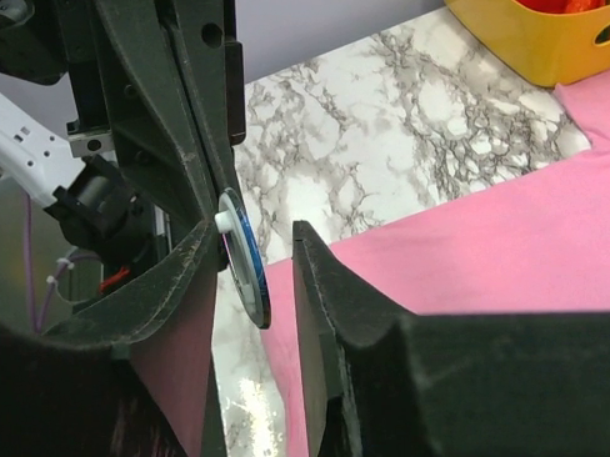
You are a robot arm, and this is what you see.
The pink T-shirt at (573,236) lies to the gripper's right.
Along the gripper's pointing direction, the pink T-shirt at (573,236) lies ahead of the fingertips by 16.8 cm.
